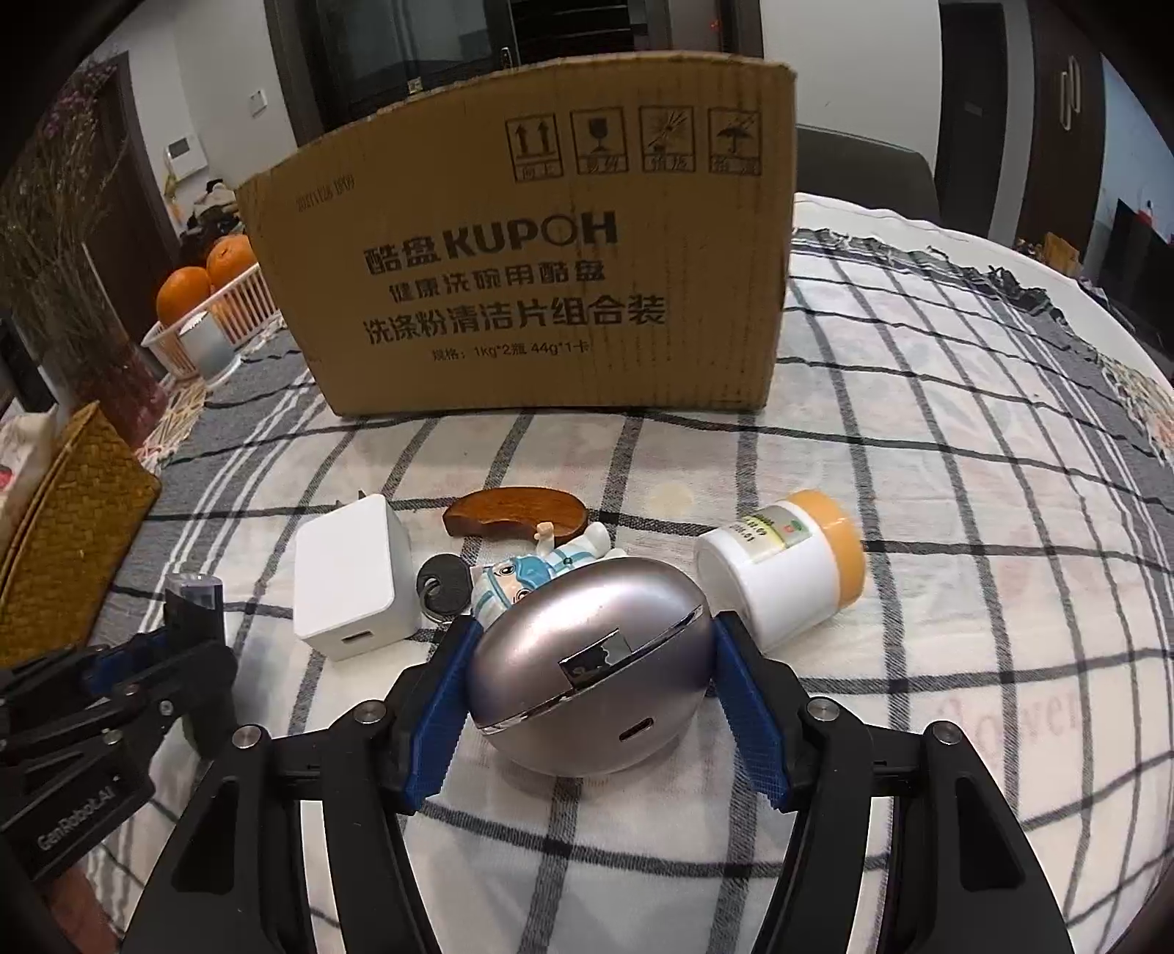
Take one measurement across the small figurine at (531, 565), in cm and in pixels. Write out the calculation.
Physical size ≈ 4.9 cm
Opposite edges: (472, 597), (605, 527)
Apparent size = sqrt((605 - 472)^2 + (597 - 527)^2) = 150 px
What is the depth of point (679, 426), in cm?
19.7
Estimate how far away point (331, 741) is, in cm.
6.4
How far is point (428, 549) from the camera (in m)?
0.172
